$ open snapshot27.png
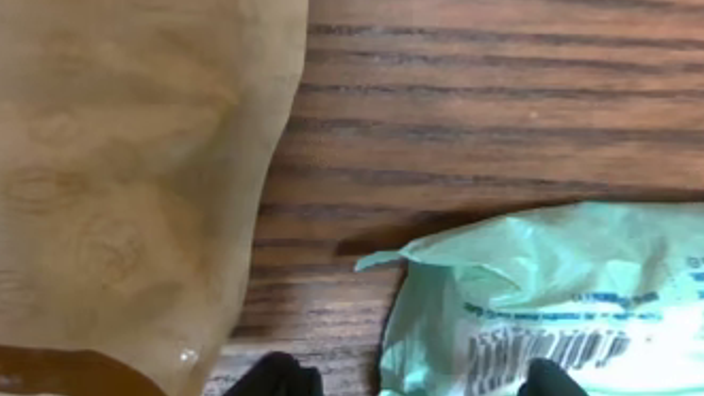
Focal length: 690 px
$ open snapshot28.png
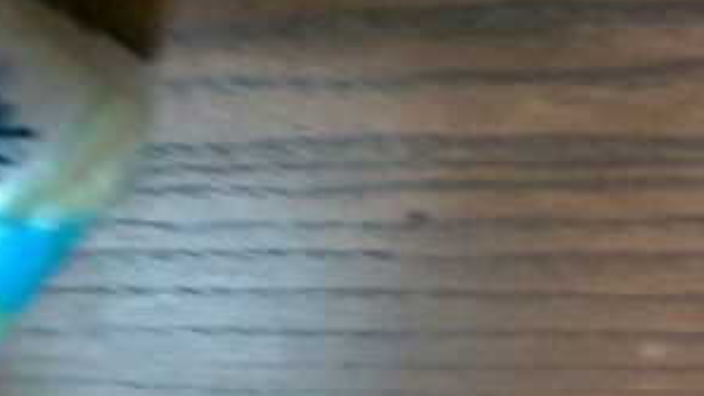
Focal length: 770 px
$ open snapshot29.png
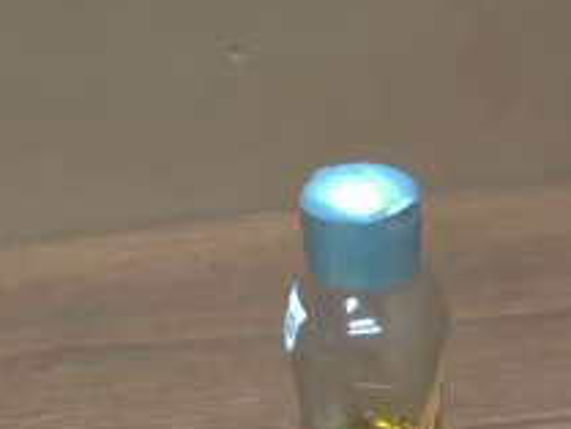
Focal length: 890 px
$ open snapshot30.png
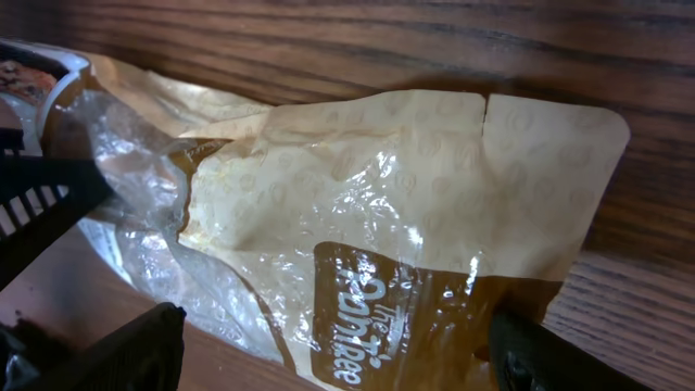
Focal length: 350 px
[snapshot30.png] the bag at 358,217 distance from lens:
9.7 centimeters.
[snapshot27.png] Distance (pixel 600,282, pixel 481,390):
2.4 centimeters.
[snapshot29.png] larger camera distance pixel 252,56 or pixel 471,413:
Pixel 252,56.
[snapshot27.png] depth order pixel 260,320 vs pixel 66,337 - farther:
Pixel 260,320.
